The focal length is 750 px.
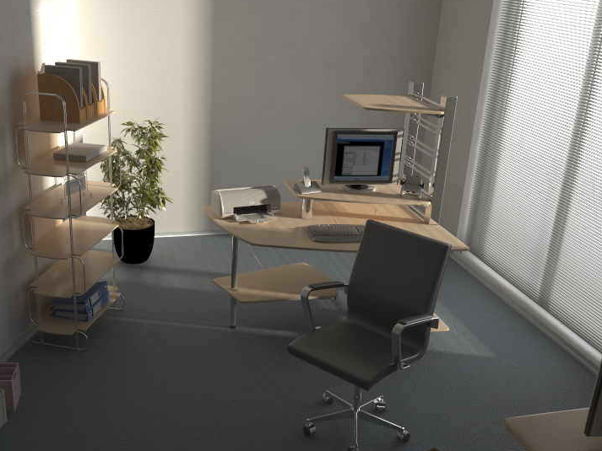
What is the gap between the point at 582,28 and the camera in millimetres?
4834

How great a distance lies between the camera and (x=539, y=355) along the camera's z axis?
4.88 meters

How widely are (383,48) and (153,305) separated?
2.95 meters

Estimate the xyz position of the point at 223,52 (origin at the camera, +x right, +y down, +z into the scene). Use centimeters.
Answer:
(-62, -138, 601)

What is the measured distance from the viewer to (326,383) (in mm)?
4388

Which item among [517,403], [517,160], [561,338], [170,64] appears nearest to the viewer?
[517,403]

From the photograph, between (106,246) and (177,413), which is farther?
(106,246)

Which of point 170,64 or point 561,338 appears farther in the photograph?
point 170,64

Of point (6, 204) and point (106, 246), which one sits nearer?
point (6, 204)

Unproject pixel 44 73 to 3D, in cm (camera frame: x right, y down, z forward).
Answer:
(-146, -86, 422)

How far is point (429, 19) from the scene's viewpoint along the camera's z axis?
643 cm

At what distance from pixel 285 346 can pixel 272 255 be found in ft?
4.96

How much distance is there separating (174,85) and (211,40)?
46 cm

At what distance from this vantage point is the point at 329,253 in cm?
628

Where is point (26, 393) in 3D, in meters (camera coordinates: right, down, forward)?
(-1.52, 0.93, 4.07)

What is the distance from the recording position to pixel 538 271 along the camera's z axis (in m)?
5.37

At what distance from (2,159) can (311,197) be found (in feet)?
6.13

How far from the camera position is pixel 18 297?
4.48m

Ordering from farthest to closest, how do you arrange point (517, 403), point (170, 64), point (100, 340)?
point (170, 64) → point (100, 340) → point (517, 403)

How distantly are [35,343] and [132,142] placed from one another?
2055mm

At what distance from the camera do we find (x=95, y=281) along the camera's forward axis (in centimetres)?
458

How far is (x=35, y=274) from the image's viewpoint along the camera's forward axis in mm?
4405

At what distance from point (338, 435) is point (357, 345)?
540mm
